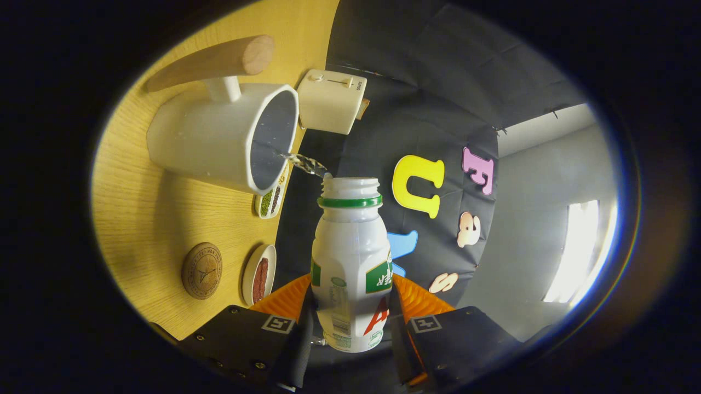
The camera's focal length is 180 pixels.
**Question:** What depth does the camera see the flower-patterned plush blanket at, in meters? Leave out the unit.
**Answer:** not visible

**Question:** Locate a cream toaster-like box and estimate the distance from the camera (meters).
**Answer:** (x=331, y=101), 0.472 meters

